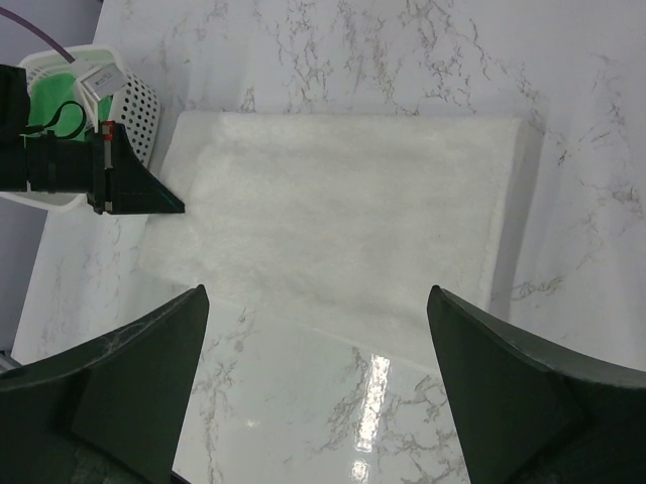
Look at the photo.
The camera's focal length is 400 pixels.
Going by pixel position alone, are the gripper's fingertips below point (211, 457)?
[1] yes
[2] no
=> 2
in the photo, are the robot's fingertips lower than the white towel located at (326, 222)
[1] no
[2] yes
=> 2
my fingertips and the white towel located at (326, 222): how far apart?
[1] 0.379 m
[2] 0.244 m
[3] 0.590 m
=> 2
